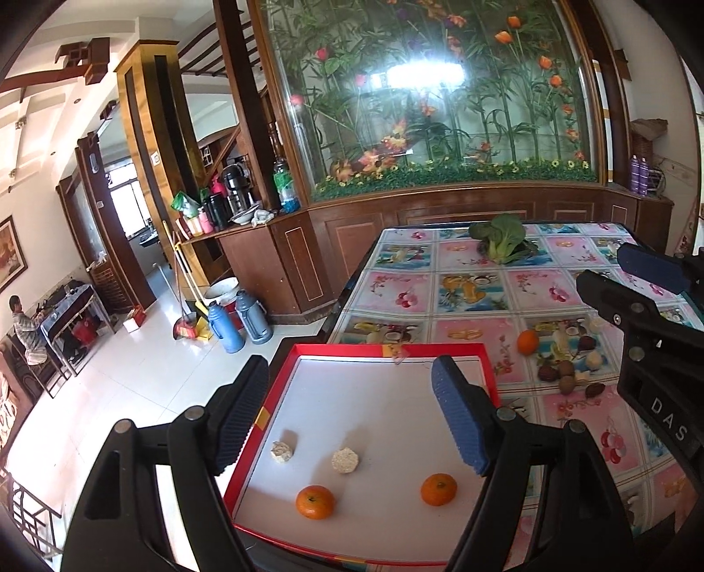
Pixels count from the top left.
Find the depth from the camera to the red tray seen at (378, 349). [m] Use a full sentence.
The red tray seen at (378, 349) is at a depth of 0.346 m.
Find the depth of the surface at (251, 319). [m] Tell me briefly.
The surface at (251, 319) is at a depth of 1.600 m.
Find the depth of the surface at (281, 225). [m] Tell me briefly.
The surface at (281, 225) is at a depth of 1.455 m.
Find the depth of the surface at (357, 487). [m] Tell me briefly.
The surface at (357, 487) is at a depth of 0.209 m.
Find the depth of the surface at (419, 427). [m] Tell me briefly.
The surface at (419, 427) is at a depth of 0.256 m.
